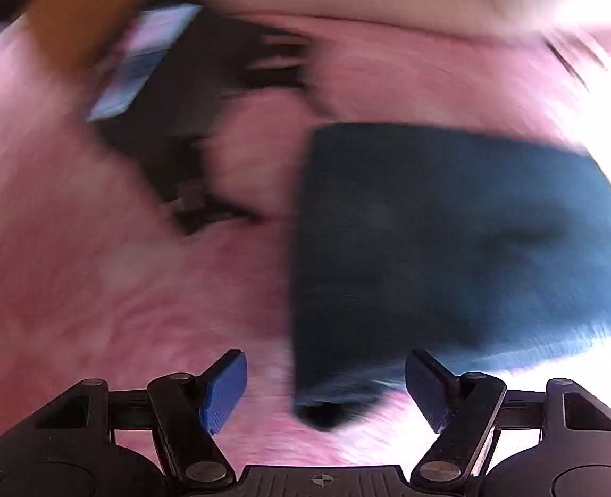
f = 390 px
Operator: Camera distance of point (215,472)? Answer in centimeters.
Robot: 5.7
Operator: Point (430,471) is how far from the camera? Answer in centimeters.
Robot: 5.7
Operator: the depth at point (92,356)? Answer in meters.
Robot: 0.209
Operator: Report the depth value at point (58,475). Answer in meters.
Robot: 0.049
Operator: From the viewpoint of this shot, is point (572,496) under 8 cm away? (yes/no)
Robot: Yes
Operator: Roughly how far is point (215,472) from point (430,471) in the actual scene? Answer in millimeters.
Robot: 36
